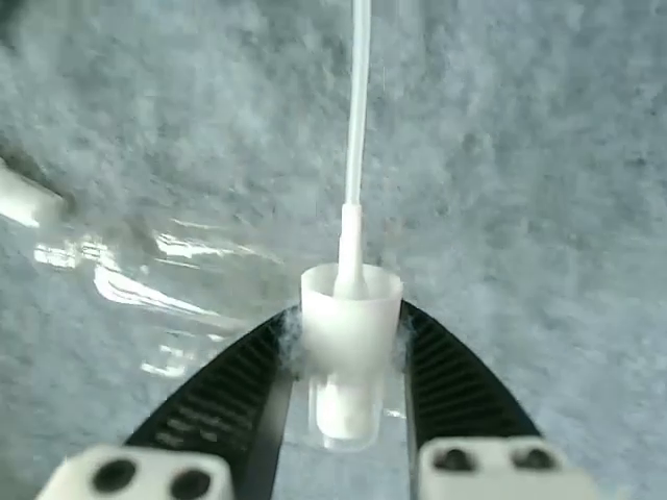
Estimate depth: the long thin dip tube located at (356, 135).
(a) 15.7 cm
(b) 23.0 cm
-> a
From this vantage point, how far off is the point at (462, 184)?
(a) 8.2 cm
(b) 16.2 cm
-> b
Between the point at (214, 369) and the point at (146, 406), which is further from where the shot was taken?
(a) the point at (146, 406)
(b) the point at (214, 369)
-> a
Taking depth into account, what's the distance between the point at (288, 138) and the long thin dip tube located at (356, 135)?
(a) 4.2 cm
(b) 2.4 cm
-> b
